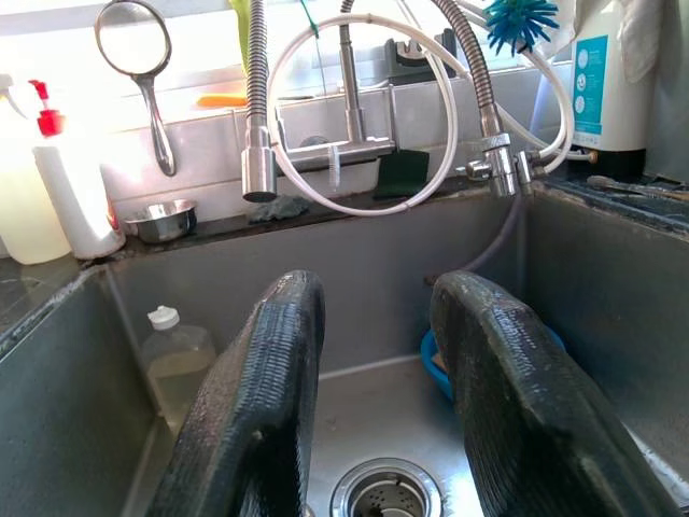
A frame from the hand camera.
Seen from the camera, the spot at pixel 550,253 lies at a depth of 0.502 metres.
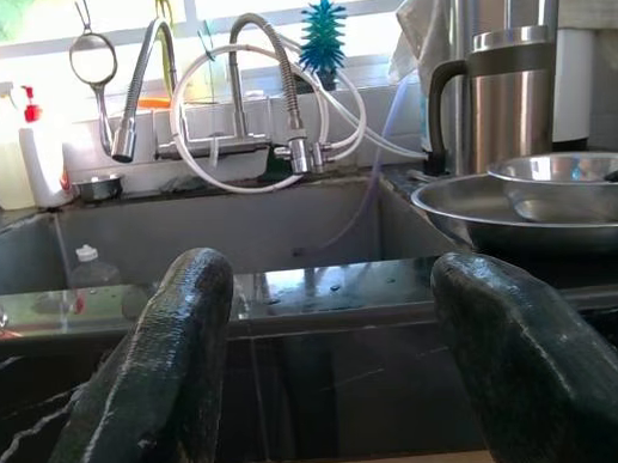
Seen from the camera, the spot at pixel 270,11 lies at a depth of 0.768 metres.
